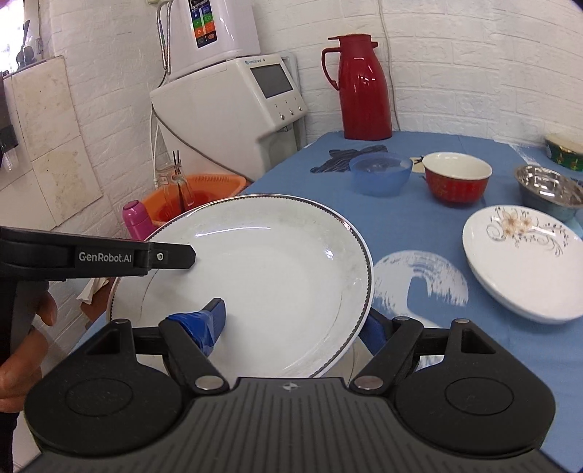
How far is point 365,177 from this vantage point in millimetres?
382

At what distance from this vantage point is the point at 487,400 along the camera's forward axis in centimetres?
4.0

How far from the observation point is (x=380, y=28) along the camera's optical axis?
56.4cm

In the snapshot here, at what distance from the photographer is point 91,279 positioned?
60.2 cm

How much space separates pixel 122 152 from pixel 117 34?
0.471 metres

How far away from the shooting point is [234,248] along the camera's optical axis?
188 millimetres

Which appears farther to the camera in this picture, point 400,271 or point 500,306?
point 400,271

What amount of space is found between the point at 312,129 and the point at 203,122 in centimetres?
35.4

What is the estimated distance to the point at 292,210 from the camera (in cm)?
19.2

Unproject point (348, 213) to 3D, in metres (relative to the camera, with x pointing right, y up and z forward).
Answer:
(0.080, 0.034, 0.375)

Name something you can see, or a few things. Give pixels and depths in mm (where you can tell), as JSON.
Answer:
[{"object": "steel bowl", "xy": [550, 189]}, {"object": "flowered plate", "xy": [521, 262], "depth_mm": 220}]

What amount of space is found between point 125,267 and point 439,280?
26.2 cm

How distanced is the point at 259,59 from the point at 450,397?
80.2cm

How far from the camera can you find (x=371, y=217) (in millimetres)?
354

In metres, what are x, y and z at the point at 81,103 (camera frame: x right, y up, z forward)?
(-0.675, 0.430, 0.594)

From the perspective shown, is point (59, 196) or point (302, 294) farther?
point (59, 196)

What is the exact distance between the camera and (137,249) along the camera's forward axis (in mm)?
127

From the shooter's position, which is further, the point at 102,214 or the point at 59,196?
the point at 102,214
